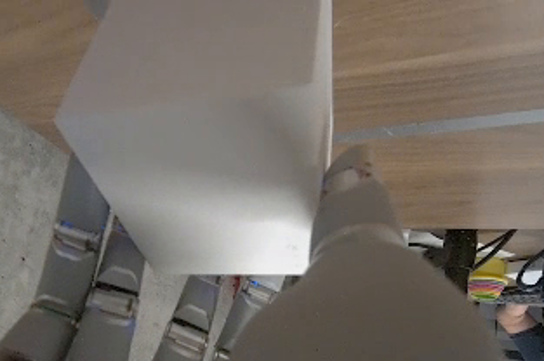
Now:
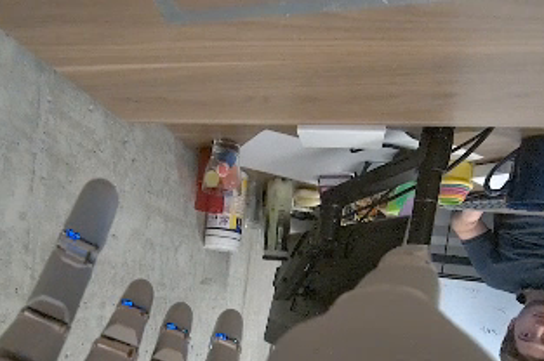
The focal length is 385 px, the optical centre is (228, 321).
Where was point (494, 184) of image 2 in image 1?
[528, 280]
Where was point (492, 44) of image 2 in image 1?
[497, 162]
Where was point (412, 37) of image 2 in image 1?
[422, 159]
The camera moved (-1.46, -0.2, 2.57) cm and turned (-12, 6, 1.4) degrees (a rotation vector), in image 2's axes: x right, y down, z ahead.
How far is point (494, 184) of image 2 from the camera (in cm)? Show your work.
Same point in image 1: (528, 280)
Lens distortion: small, but non-square pixels can throw off triangulation
Depth by eye ≈ 70.5 cm
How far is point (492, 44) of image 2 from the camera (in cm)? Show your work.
Same point in image 1: (497, 162)
Lens distortion: small, but non-square pixels can throw off triangulation
Depth by eye ≈ 36.6 cm
